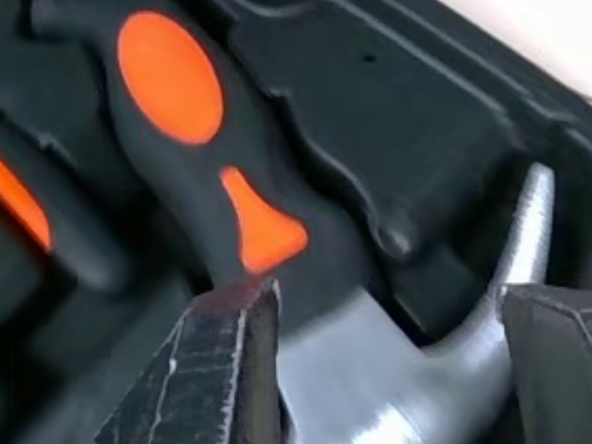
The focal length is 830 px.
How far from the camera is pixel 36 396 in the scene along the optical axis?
163mm

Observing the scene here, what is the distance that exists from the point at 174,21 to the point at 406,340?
0.09m

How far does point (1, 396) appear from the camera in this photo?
16.1 centimetres

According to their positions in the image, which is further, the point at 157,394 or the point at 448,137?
the point at 448,137

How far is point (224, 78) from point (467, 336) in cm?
7.8

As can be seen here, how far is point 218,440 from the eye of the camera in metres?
0.07

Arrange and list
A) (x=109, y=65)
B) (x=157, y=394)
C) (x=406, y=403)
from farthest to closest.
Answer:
(x=109, y=65)
(x=406, y=403)
(x=157, y=394)

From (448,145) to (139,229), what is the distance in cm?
6.8

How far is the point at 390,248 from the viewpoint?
16.5 cm

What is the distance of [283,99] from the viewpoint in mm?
184

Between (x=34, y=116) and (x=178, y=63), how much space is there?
0.03 metres

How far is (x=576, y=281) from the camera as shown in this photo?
154 mm

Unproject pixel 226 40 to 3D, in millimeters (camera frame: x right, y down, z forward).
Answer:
(-16, -42, 198)

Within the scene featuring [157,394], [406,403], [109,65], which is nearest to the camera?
[157,394]

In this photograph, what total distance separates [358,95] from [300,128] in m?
0.01

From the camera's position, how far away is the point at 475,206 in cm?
17.2

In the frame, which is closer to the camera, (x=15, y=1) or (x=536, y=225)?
(x=536, y=225)

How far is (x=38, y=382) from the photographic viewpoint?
0.543 ft

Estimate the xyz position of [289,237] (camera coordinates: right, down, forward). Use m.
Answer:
(-0.001, 0.003, 0.166)

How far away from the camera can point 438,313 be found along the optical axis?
16.1 cm

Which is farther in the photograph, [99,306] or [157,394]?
[99,306]

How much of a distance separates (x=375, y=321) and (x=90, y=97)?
0.08 m

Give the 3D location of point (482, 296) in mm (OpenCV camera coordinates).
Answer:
(37, 15, 162)
